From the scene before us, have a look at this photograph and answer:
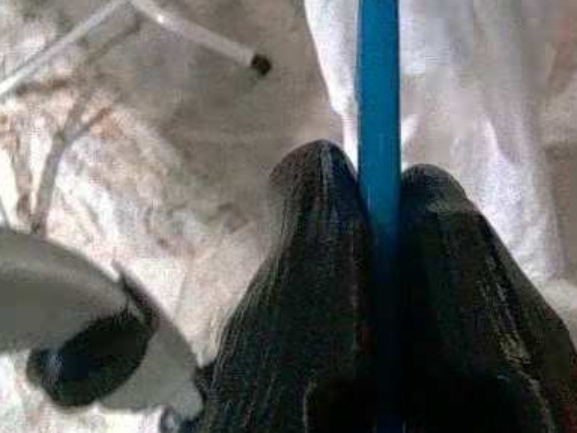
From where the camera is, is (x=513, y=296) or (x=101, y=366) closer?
(x=513, y=296)

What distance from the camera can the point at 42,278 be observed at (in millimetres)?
382

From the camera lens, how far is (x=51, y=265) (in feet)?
1.295

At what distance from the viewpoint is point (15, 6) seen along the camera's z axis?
1223 mm

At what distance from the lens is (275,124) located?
93.7 cm

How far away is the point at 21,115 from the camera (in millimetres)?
1100

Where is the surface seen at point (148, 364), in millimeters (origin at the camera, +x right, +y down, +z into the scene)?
(-109, 115, 490)

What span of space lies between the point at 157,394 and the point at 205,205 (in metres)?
0.405

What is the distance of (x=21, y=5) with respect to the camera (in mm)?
1219

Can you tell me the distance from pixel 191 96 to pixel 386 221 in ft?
3.153

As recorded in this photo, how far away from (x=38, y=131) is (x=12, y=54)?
8.01 inches

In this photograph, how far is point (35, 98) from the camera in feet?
3.633

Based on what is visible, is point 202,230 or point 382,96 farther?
point 202,230

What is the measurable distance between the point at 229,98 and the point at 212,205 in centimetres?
18.7

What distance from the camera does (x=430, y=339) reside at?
2.52 inches

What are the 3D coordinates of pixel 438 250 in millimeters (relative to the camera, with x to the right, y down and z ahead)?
(17, 4, 69)

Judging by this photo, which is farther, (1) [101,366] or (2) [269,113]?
(2) [269,113]
